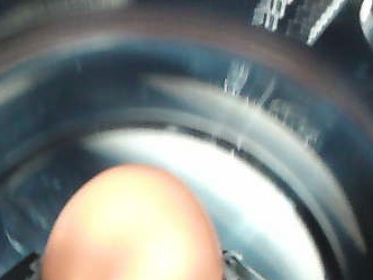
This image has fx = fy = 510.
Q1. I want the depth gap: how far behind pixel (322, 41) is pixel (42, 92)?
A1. It's 2.3 cm deeper.

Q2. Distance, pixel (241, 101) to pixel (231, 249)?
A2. That's roughly 5.2 cm.

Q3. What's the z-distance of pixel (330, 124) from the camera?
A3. Somewhere near 15.8 cm.

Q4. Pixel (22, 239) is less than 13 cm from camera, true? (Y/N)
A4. N

